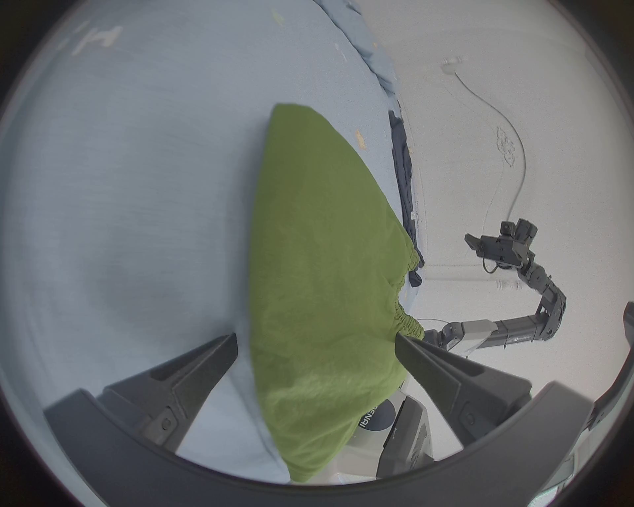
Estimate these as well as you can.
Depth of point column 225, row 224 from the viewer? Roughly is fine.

Roughly 0.09 metres.

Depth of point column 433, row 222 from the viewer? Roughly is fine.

Roughly 0.78 metres.

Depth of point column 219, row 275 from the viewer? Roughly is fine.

Roughly 0.08 metres.

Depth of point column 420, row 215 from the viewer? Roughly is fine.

Roughly 0.82 metres.

